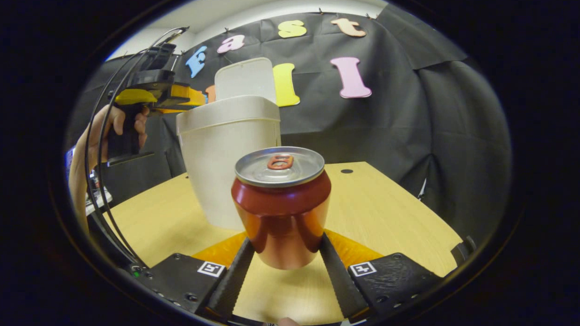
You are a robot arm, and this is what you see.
* **closest to lens, the spot at column 227, row 180 or the spot at column 358, row 65:** spot at column 227, row 180
* **the spot at column 338, row 219 to the spot at column 350, row 141 straight line (centimeters):** 50.8
* **the spot at column 302, row 244 depth estimate (centimeters):** 8.9
* **camera range to the spot at column 380, row 215 (centimeters):** 27.9
